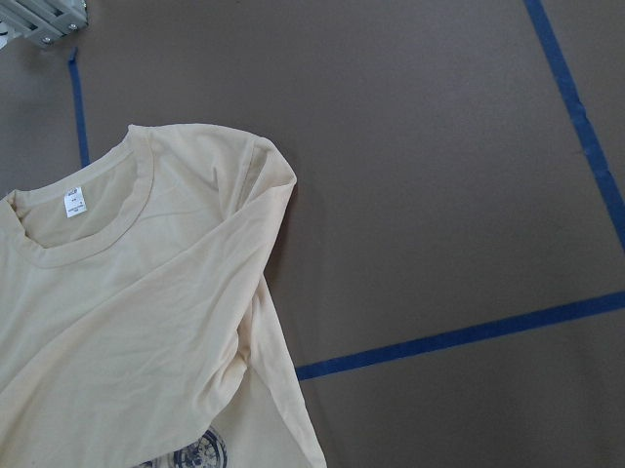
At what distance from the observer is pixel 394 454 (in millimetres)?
299

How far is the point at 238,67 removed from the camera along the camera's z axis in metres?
0.39

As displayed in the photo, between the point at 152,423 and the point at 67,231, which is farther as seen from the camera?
the point at 67,231

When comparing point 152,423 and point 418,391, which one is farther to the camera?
point 152,423

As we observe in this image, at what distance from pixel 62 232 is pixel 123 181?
80 millimetres

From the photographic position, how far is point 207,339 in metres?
0.33

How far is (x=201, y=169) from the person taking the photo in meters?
0.38

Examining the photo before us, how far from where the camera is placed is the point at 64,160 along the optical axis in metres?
0.44

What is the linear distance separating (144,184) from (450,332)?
28.4cm

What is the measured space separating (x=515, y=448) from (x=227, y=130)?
0.31 m

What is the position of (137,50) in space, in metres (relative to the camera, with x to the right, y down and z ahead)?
(-0.169, -0.175, 0.432)

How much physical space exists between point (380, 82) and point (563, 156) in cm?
14.0

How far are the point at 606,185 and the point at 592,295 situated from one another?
2.79 inches

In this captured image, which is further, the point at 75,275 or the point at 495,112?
the point at 75,275

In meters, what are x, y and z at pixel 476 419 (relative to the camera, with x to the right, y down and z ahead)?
(0.103, 0.119, 0.287)

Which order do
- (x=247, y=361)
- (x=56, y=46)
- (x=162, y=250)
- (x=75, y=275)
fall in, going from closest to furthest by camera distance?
(x=247, y=361) < (x=162, y=250) < (x=75, y=275) < (x=56, y=46)

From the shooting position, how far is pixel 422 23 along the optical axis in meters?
0.34

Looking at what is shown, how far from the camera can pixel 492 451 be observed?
0.28 meters

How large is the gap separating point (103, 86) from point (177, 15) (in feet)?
0.33

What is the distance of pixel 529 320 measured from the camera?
287 millimetres

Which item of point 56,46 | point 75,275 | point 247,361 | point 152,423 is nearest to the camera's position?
point 247,361

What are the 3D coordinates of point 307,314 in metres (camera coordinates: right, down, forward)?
(-0.005, 0.061, 0.333)

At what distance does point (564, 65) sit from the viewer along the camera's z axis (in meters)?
0.30
